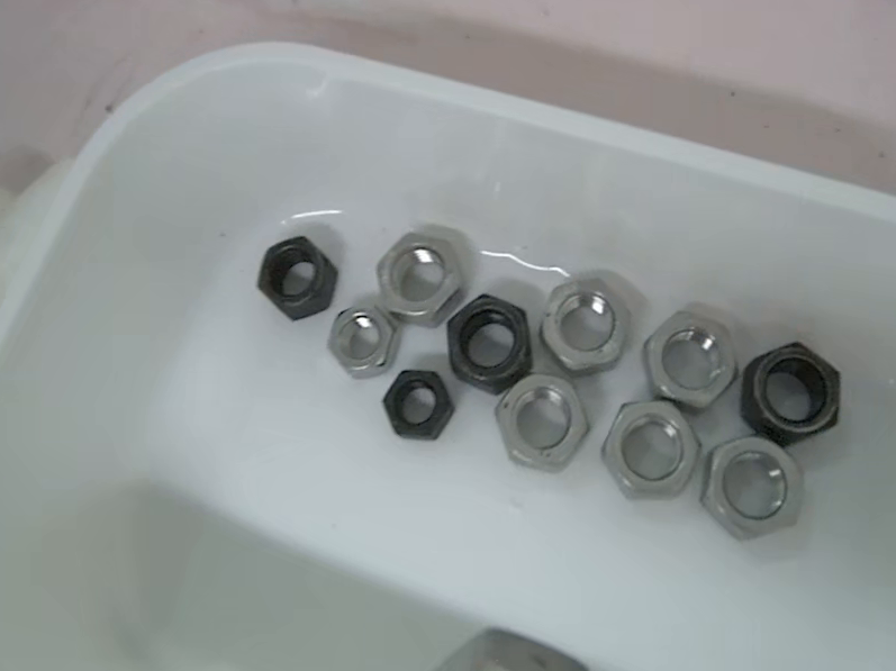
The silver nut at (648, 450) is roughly 2.6 centimetres across.
